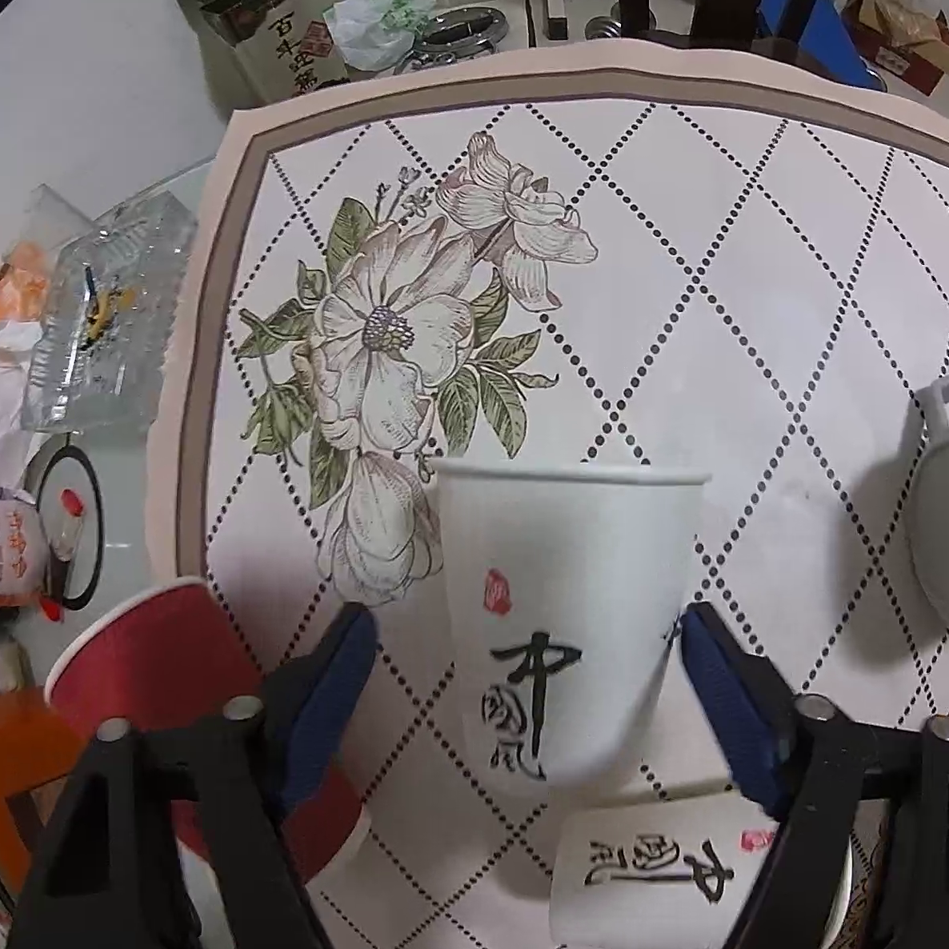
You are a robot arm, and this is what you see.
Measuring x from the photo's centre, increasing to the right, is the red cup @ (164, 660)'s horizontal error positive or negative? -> negative
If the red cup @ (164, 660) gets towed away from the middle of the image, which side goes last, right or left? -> right
